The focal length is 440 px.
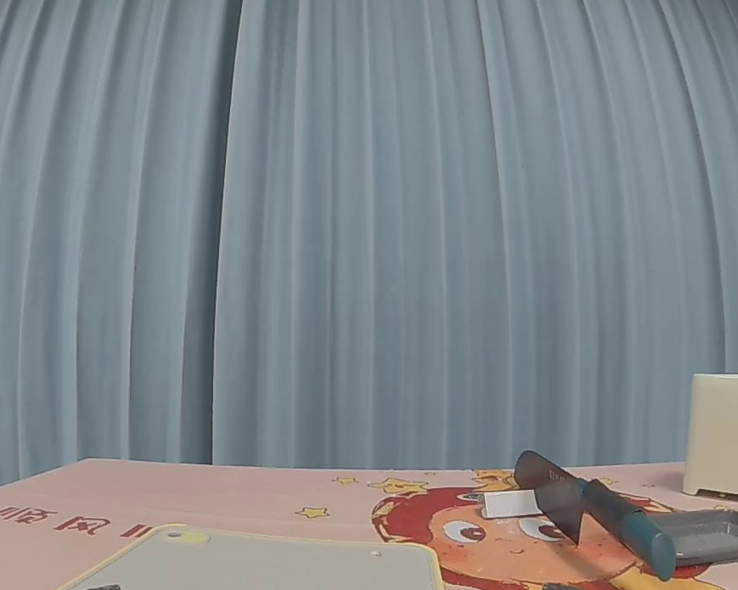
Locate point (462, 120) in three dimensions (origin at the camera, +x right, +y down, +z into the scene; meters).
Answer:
(0.286, -0.531, 1.320)

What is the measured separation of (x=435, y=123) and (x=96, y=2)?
4.547 ft

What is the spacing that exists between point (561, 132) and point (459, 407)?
0.882 m

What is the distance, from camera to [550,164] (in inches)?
51.23

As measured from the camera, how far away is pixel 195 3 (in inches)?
53.85

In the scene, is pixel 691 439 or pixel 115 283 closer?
pixel 691 439

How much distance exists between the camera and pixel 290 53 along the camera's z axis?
1335mm

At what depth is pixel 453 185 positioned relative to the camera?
127.1 centimetres

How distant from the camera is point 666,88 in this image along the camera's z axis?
1.370 metres

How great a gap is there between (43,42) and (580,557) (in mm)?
2150

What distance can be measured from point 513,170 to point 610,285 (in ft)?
1.452

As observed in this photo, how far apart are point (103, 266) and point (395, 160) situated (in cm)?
91.1

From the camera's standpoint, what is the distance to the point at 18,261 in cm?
118.1

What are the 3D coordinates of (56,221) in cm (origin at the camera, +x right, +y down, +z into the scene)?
(-98.9, -27.8, 121.5)

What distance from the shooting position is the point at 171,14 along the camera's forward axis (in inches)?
52.82

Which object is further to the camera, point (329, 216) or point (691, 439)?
point (329, 216)

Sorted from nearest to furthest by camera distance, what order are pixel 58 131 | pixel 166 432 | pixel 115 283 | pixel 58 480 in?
pixel 58 480
pixel 166 432
pixel 115 283
pixel 58 131

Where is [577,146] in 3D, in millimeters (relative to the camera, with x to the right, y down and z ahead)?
(638, -469, 1301)

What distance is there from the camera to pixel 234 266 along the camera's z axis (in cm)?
116.7

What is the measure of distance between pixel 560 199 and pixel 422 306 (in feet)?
1.741

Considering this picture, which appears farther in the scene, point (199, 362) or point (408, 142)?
point (408, 142)

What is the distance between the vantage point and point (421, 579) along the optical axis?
10.51 inches

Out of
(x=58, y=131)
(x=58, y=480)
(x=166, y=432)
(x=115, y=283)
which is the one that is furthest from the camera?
(x=58, y=131)
